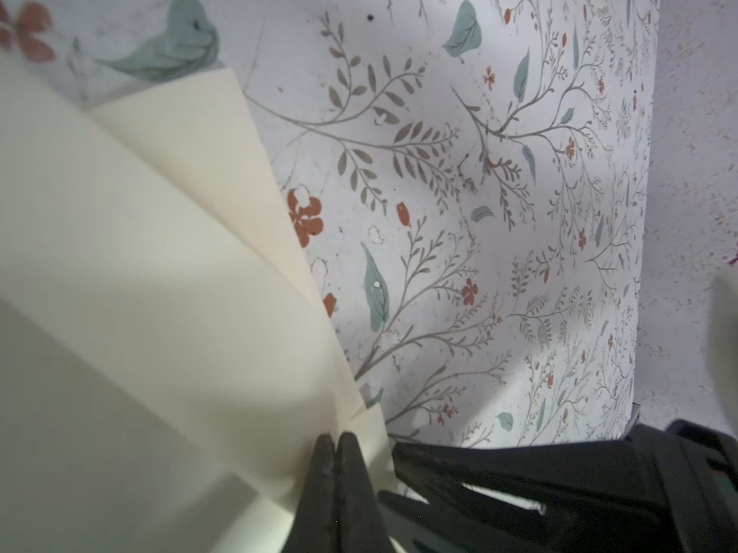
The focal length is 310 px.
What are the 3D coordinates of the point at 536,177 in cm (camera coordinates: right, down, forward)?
(10.7, -6.1, 21.4)

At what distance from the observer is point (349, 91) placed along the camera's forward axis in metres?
0.105

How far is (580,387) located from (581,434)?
5.1 centimetres

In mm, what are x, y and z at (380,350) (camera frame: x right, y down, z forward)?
(3, 27, 124)

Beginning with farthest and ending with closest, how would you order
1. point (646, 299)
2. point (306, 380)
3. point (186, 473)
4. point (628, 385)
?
point (646, 299)
point (628, 385)
point (306, 380)
point (186, 473)

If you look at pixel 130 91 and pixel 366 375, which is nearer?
pixel 130 91

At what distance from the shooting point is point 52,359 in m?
0.057

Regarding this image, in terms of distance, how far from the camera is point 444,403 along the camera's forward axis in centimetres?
15.9

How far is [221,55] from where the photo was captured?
0.248ft

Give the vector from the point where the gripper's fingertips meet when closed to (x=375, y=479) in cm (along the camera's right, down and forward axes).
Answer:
(1.3, 2.5, 3.0)

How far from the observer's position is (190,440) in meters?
0.076

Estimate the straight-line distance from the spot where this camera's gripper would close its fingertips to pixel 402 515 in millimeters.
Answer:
36

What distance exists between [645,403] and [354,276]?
63.6 centimetres

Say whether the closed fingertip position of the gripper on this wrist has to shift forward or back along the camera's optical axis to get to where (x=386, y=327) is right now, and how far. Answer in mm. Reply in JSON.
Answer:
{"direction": "forward", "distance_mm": 32}

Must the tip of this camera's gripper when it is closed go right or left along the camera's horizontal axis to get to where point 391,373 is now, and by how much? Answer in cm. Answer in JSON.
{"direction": "right", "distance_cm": 1.9}

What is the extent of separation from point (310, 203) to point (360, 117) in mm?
36

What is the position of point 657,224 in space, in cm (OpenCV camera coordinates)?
(41.3, -7.1, 49.7)

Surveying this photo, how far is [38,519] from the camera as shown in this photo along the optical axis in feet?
0.187

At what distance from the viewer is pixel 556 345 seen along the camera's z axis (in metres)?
0.263

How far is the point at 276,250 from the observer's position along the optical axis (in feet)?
0.293

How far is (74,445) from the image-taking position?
2.37 inches

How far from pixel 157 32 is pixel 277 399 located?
0.307 ft

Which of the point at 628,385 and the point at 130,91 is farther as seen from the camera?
the point at 628,385

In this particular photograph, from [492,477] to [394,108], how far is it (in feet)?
0.423

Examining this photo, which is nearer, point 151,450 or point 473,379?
point 151,450

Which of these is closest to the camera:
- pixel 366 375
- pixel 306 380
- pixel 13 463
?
pixel 13 463

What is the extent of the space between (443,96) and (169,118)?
11.4 centimetres
